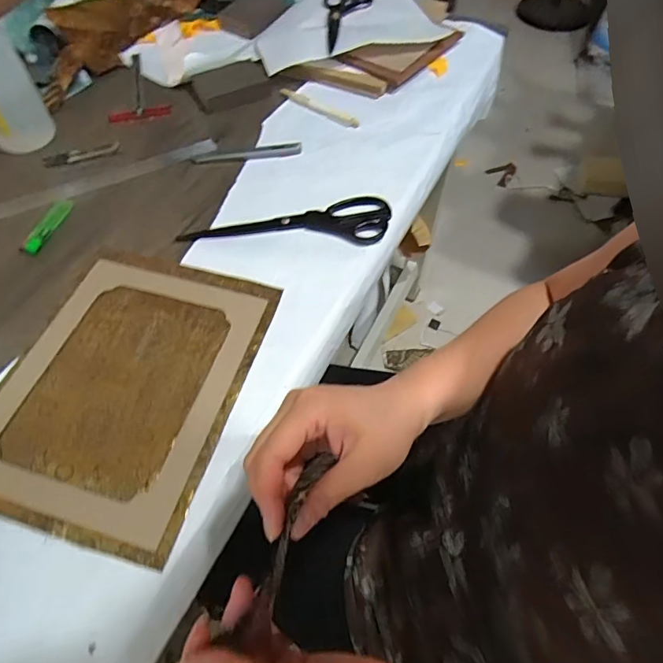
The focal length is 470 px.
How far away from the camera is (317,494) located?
0.279 m

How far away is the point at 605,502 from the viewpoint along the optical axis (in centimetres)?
22.8

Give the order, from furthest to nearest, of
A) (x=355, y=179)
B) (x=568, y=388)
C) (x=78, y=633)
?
1. (x=355, y=179)
2. (x=78, y=633)
3. (x=568, y=388)

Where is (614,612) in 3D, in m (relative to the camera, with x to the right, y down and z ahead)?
(0.123, 0.122, 0.208)

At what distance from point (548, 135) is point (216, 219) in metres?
1.580

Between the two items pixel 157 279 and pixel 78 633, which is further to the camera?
pixel 157 279

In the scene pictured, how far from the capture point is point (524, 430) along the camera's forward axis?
30.3 cm

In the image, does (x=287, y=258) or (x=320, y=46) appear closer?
(x=287, y=258)

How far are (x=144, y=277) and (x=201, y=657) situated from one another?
37.1 centimetres

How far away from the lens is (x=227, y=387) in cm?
44.0

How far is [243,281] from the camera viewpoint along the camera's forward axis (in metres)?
0.505

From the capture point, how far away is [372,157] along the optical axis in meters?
0.605

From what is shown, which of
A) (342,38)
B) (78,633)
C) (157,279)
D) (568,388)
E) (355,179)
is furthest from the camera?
(342,38)

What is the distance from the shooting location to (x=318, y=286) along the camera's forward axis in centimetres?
50.4

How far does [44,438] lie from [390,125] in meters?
0.564

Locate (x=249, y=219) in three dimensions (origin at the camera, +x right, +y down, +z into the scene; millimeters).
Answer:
(-98, -133, 556)

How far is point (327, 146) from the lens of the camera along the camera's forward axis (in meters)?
0.623

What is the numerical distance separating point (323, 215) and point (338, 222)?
0.020 metres

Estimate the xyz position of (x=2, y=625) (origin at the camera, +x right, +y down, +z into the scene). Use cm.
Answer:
(-23.2, 20.8, 32.4)

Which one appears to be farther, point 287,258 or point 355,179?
point 355,179

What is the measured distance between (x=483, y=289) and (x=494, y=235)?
0.236 metres

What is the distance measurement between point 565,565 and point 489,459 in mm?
98

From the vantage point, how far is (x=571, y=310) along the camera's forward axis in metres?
0.301
